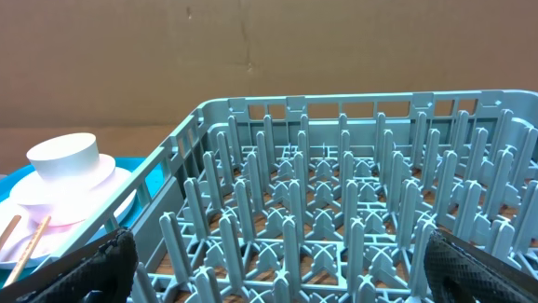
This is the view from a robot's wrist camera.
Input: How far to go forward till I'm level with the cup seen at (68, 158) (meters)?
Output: 0.241 m
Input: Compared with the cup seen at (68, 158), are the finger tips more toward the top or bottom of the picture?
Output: bottom
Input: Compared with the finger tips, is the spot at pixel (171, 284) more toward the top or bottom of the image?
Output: bottom
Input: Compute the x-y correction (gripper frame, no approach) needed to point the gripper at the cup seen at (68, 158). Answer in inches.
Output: 10.0 in left and 4.1 in down
